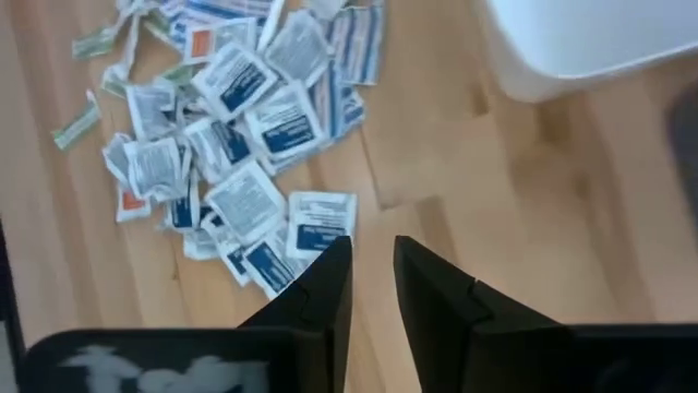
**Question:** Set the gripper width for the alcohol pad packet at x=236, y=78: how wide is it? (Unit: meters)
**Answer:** about 0.05 meters

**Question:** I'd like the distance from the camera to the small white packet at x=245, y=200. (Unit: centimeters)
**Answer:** about 27 centimeters

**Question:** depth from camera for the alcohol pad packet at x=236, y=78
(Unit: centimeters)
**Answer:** about 26 centimeters

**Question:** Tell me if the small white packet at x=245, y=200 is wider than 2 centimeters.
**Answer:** yes

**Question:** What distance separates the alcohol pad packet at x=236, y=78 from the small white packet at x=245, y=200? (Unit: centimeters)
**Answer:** about 9 centimeters

